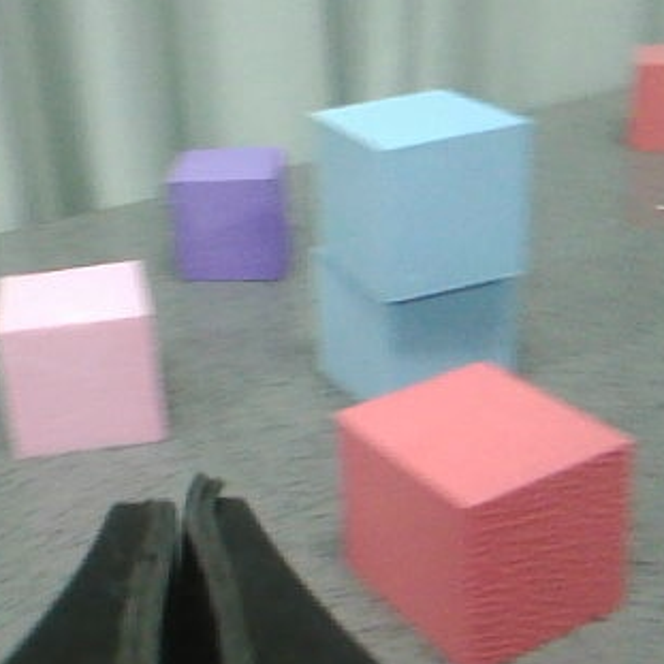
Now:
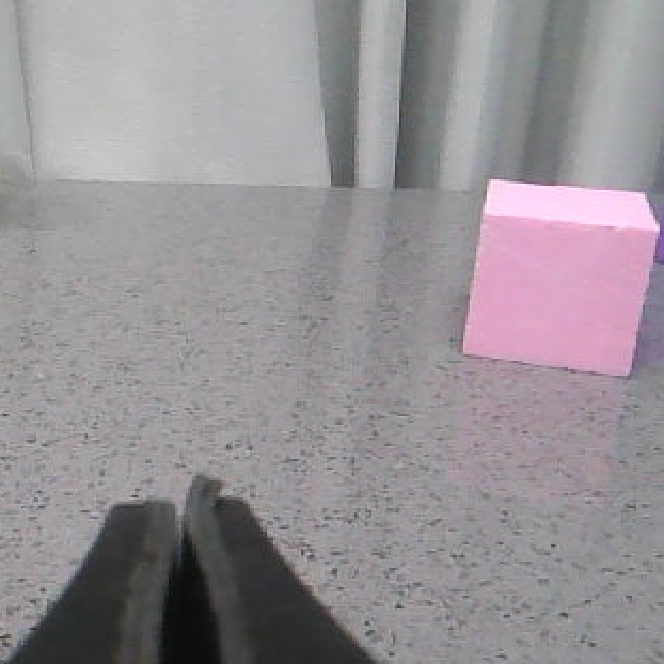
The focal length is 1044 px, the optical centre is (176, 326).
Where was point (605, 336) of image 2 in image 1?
[134, 411]
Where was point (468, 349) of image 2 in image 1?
[19, 455]
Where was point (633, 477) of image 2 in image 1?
hidden
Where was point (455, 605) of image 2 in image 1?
out of view
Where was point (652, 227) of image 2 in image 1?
[142, 312]
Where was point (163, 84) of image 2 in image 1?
out of view
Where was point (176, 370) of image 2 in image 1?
out of view
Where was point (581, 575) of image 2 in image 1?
out of view
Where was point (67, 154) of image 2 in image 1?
out of view
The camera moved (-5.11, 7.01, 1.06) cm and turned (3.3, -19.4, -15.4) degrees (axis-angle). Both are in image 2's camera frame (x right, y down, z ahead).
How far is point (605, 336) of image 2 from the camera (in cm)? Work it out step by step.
Same point in image 1: (134, 411)
Lens distortion: small
With the camera's turn undone = (134, 411) rotated by (-3.3, 19.4, 15.4) degrees = (462, 511)
Parallax in y = 511 - 336 = 175 px
Pixels from centre = 511 - 326 = 185 px
Depth = (focal length × move down - pixels from centre × move ahead) / parallax = (1044 × 7.01 - 185 × 1.06) / 175 = (7318.44 - 196.1) / 175 = 7122.34 / 175 = 40.7 cm
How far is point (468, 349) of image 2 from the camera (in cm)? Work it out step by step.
Same point in image 1: (19, 455)
Lens distortion: small
With the camera's turn undone = (19, 455) rotated by (-3.3, 19.4, 15.4) degrees = (334, 518)
Parallax in y = 518 - 349 = 169 px
Pixels from centre = 518 - 326 = 192 px
Depth = (focal length × move down - pixels from centre × move ahead) / parallax = (1044 × 7.01 - 192 × 1.06) / 169 = (7318.44 - 203.52) / 169 = 7114.92 / 169 = 42.1 cm
